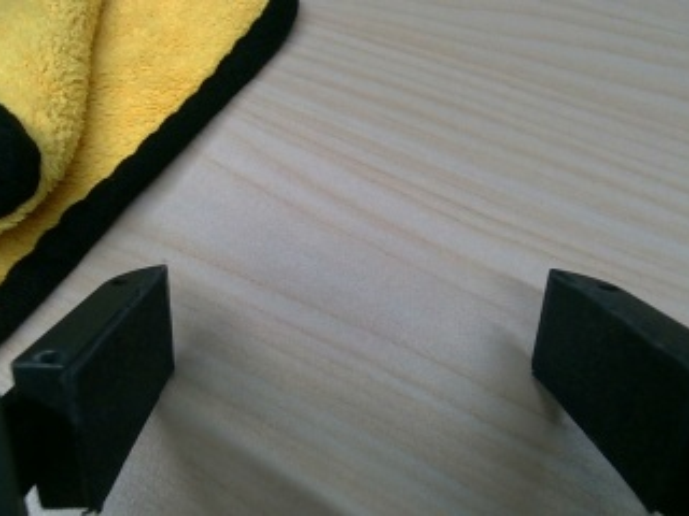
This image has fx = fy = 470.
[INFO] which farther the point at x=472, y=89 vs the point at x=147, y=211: the point at x=472, y=89
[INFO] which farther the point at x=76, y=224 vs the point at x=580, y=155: the point at x=580, y=155
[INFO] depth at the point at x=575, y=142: 14.1 cm
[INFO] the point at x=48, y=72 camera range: 13.2 cm
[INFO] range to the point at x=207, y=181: 12.6 cm
